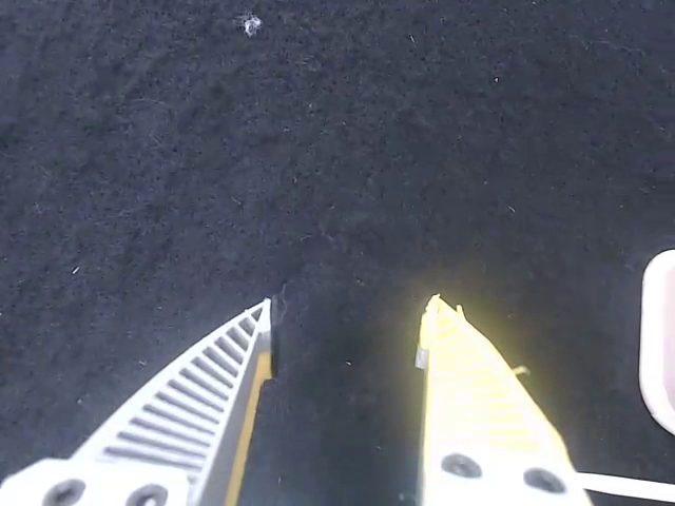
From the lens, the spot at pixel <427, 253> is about 18.6 cm away.
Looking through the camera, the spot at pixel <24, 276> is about 16.5 cm away.
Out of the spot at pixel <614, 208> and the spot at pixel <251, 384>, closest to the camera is the spot at pixel <251, 384>.
